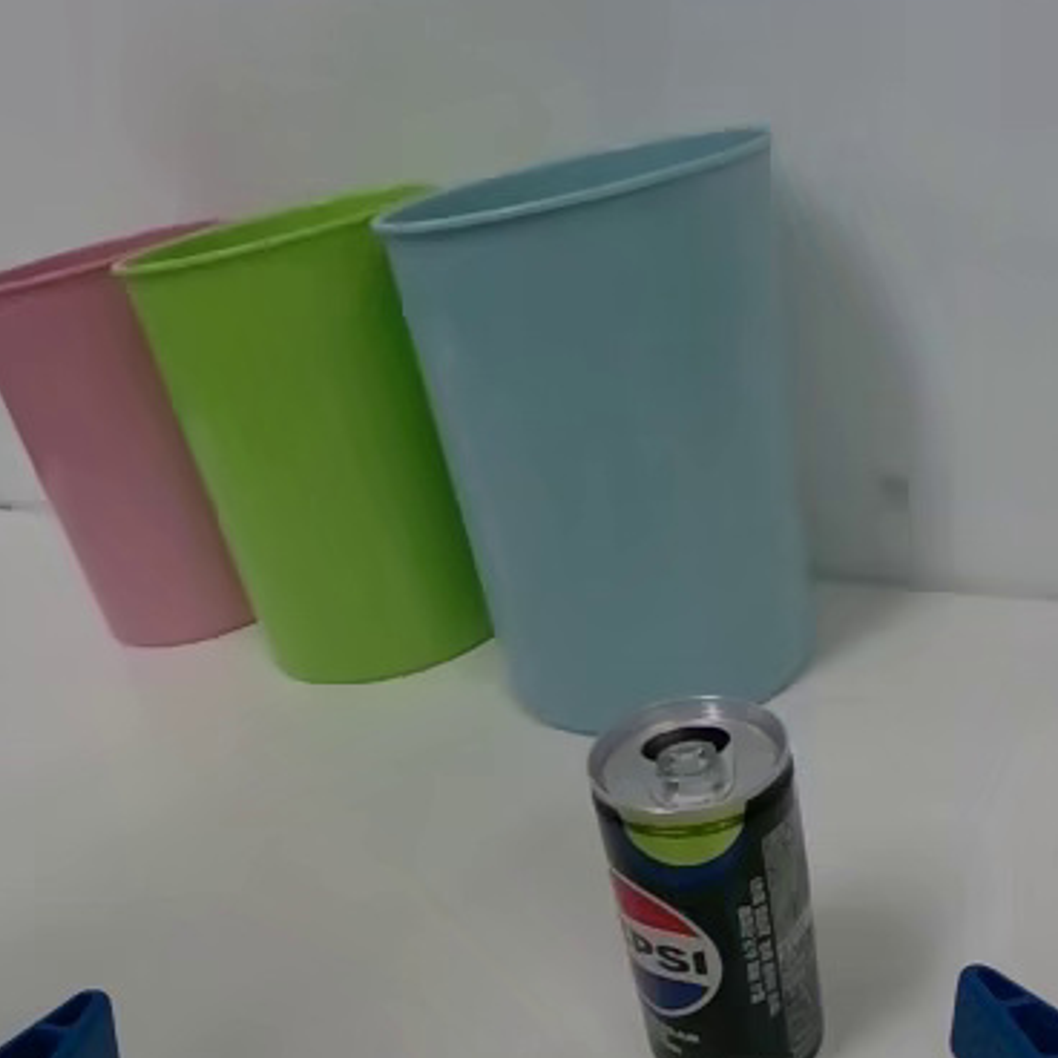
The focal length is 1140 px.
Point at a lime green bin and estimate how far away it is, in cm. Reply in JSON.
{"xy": [329, 432], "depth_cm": 52.5}
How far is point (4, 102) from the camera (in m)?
0.76
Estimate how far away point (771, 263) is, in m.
0.43
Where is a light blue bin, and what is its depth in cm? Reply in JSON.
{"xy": [610, 421], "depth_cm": 42.2}
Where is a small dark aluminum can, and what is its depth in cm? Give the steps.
Position in the image: (708, 892)
Opposite edges: (618, 919), (810, 880)
Span in pixels = sqrt((810 - 618)**2 + (919 - 880)**2) = 196 px
True span ~ 5.1 cm
Distance from the camera = focal length * true span / span in pixels = 1140 * 5.1 / 196 = 29.7 cm
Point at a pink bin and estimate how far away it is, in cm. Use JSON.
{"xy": [107, 461], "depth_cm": 63.3}
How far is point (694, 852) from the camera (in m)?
0.28
